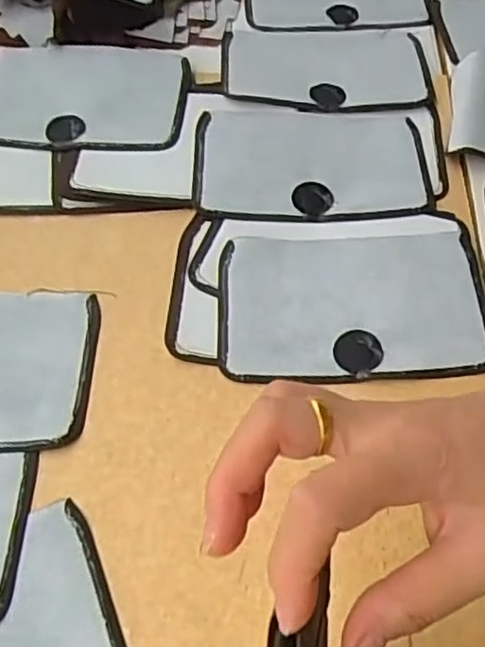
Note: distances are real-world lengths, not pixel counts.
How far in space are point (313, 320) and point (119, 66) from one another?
358 millimetres

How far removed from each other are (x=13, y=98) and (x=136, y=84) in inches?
4.79

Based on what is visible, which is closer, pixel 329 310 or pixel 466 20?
pixel 329 310

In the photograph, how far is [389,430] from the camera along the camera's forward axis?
0.21 meters

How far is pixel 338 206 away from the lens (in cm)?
60.6

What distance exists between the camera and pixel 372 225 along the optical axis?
0.59 metres

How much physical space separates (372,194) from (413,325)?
14.5 cm

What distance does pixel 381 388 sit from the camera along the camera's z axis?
1.686ft

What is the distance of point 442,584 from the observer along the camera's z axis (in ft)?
0.67

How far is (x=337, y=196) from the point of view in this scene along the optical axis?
61.2 centimetres

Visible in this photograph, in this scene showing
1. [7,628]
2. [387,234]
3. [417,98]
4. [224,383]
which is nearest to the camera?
[7,628]

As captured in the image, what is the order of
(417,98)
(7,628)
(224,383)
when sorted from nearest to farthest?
(7,628)
(224,383)
(417,98)

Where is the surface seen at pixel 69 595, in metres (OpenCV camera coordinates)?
(-0.112, 0.177, 0.447)

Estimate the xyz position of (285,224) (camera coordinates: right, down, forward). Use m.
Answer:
(0.039, -0.090, 0.597)

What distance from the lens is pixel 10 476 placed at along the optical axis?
485mm

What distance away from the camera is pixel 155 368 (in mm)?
533

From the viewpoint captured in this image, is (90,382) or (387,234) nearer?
(90,382)

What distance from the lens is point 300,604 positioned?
0.19 meters

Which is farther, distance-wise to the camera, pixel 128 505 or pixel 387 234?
pixel 387 234

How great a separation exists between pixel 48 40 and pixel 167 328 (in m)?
0.37

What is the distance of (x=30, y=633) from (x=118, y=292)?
0.26 metres

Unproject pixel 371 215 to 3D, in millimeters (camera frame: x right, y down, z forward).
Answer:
(117, -98, 599)

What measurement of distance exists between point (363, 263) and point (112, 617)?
13.11 inches
